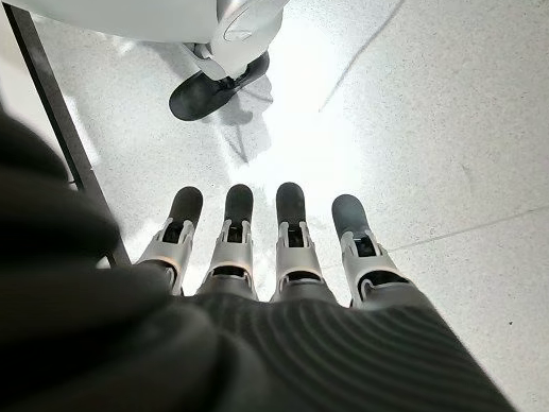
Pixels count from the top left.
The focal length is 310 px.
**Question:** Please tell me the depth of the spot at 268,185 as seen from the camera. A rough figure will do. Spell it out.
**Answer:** fifty-six centimetres

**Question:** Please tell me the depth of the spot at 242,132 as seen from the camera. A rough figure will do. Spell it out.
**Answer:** fifty-four centimetres

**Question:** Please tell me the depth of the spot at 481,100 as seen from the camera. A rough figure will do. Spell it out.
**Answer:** fifty-five centimetres

